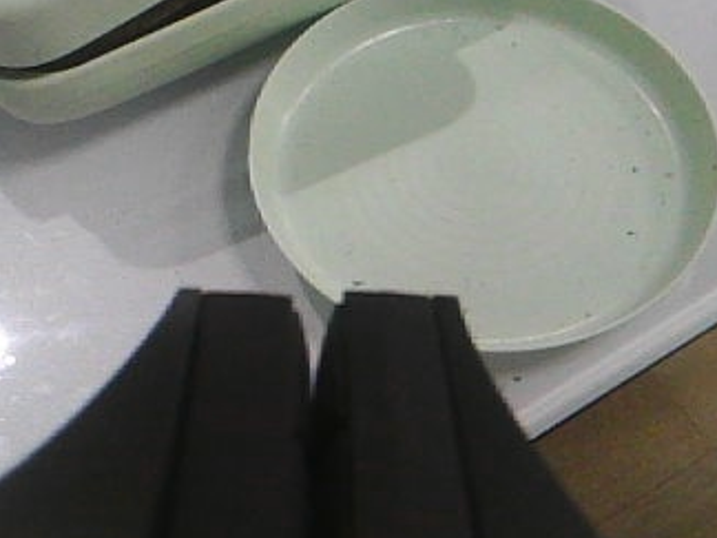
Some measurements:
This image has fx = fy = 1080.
(1) Is pixel <361, 171> at a shallower depth than pixel <34, 521>? True or false?
Solution: False
(2) Is it pixel <328, 344> or pixel <494, 333> that's farther from the camera?
Solution: Pixel <494, 333>
(3) Say how far pixel <224, 220> is from pixel <494, 333>. In inches, please.
Solution: ~4.6 inches
(4) Compute the norm of the vector from pixel <456, 280> to pixel <328, 344>. In inches, please.
Solution: ~12.1 inches
